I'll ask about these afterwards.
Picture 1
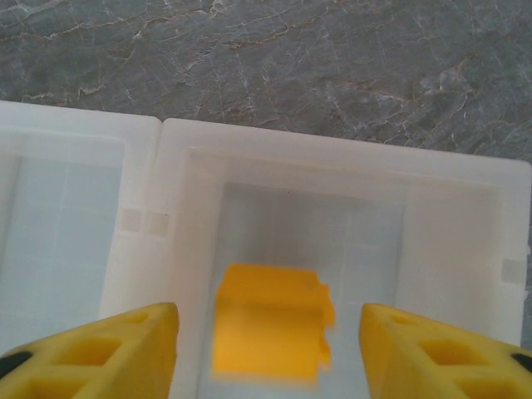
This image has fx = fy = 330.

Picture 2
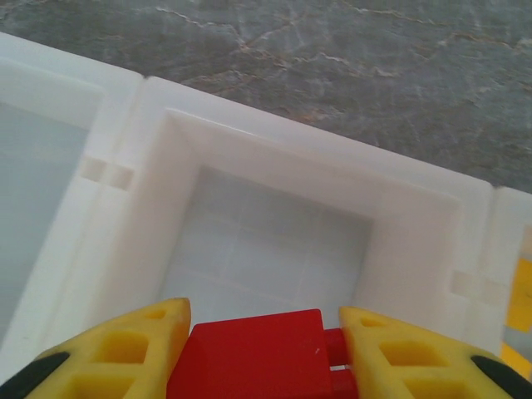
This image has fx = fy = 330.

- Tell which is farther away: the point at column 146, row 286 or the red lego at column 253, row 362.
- the point at column 146, row 286
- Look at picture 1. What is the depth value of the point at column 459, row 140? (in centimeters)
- 18.2 cm
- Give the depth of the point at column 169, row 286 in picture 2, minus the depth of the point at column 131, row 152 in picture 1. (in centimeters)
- 6.3 cm
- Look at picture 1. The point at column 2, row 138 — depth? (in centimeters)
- 12.4 cm
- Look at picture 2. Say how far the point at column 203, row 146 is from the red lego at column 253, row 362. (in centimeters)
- 8.9 cm
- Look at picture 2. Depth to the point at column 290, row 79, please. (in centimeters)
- 19.2 cm
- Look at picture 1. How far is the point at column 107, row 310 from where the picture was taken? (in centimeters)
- 10.3 cm
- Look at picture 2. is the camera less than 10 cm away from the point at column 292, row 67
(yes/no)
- no
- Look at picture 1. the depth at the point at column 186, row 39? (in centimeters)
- 19.3 cm
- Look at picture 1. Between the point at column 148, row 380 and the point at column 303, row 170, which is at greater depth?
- the point at column 303, row 170
